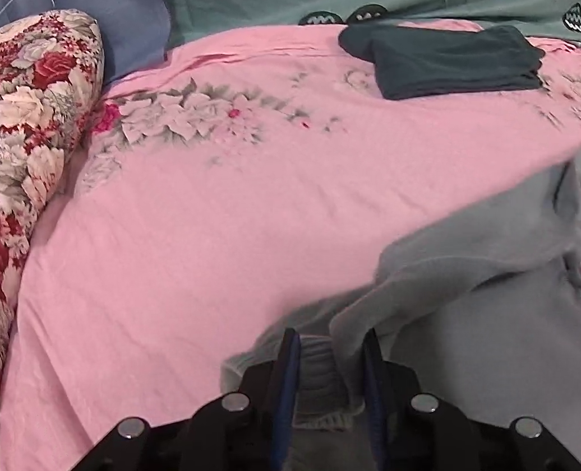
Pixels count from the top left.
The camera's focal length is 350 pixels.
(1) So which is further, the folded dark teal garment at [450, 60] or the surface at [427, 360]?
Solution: The folded dark teal garment at [450, 60].
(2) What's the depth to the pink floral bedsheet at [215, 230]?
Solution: About 25.6 cm.
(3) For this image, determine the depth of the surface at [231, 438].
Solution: About 6.7 cm.
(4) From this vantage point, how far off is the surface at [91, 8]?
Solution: About 38.9 cm.
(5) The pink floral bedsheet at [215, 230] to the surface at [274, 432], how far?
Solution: About 19.9 cm.
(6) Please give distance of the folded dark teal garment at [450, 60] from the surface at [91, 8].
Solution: About 53.7 cm.
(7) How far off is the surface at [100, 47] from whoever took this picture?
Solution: About 40.4 cm.
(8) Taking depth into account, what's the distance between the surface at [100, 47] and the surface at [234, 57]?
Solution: About 21.1 cm.
